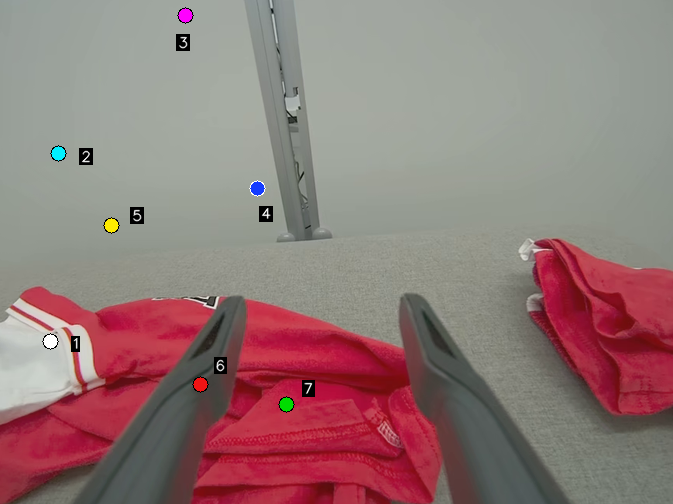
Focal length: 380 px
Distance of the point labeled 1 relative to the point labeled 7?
19.6 centimetres.

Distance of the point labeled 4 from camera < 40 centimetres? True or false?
False.

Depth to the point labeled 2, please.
68.7 centimetres.

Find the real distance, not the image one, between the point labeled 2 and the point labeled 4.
37.3 centimetres.

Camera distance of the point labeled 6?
7.4 centimetres.

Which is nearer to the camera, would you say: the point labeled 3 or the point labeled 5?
The point labeled 3.

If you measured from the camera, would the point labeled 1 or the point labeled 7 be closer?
The point labeled 7.

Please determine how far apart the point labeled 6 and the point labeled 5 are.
81.2 centimetres.

